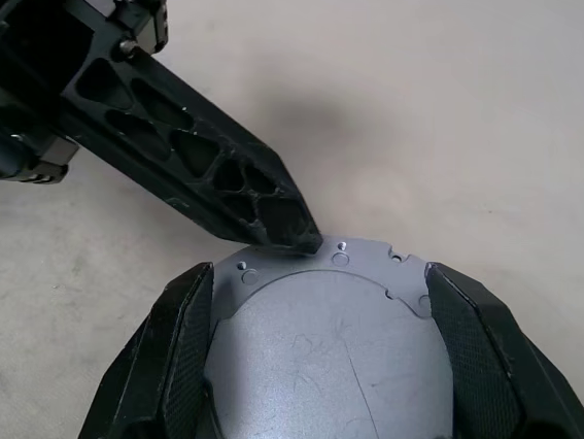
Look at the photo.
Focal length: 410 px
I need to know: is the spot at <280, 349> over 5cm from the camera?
Yes
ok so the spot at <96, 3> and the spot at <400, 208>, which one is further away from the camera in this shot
The spot at <400, 208>
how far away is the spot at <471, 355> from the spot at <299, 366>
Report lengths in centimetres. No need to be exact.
4cm
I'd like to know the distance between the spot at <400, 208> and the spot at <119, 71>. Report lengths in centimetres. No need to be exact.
11cm
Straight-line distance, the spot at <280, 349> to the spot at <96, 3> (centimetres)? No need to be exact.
9cm
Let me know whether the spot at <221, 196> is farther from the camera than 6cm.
Yes
